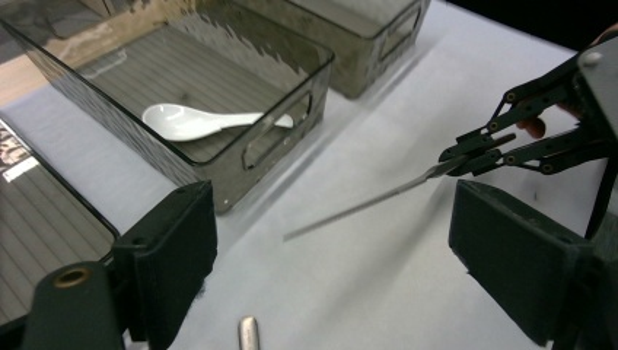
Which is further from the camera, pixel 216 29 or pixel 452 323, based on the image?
pixel 216 29

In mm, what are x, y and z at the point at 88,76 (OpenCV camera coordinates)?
(-235, -105, 334)

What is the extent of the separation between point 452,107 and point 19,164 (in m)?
0.421

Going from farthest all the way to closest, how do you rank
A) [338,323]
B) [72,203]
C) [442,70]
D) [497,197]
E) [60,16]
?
[442,70] → [60,16] → [72,203] → [338,323] → [497,197]

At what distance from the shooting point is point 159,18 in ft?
1.266

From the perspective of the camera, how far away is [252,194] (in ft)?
0.894

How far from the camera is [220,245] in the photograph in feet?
0.810

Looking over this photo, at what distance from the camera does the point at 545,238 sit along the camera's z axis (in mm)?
67

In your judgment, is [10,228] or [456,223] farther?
[10,228]

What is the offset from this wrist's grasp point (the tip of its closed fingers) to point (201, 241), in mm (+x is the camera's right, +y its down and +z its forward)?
(-39, 11, -27)

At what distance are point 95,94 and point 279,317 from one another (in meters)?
0.212

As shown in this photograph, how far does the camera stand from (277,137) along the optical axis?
305mm

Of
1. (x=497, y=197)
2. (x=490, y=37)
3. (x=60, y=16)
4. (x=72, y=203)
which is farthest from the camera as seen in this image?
(x=490, y=37)

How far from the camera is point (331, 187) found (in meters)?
0.282

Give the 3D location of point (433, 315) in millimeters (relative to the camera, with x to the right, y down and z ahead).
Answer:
(90, 102, 229)

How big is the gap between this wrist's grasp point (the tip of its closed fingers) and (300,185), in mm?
168

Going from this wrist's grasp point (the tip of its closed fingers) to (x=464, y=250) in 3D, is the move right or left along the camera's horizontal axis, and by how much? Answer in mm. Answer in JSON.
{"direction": "right", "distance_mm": 36}

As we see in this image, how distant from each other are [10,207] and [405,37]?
0.411m

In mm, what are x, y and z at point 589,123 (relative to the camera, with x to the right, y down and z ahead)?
(175, -33, 196)

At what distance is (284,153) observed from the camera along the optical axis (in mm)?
289

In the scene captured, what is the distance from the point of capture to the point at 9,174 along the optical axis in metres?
0.265

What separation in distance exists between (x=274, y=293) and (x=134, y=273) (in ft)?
0.589

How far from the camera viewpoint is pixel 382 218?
0.883ft

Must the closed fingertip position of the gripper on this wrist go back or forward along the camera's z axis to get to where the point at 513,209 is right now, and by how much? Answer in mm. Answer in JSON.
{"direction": "back", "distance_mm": 36}

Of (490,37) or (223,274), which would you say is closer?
(223,274)

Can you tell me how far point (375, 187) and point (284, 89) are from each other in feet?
0.469

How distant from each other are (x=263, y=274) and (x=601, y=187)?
0.327m
